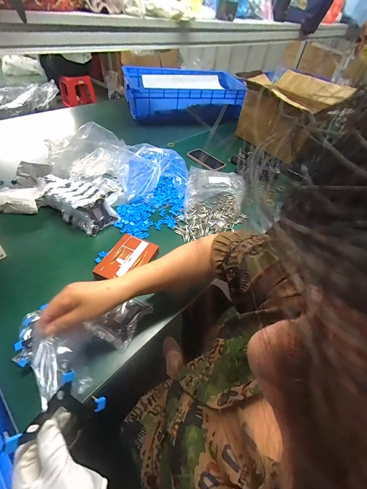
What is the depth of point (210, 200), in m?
0.69
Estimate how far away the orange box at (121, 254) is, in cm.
54.5
